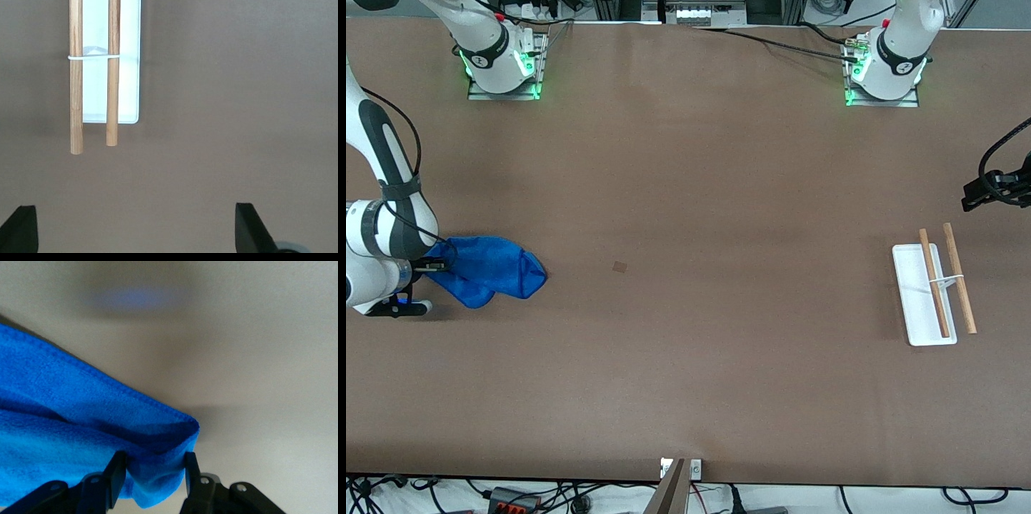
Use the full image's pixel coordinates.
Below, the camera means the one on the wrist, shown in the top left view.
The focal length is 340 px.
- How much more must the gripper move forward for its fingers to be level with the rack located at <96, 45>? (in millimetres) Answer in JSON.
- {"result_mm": 349}
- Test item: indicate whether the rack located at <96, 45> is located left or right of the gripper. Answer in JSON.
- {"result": "left"}
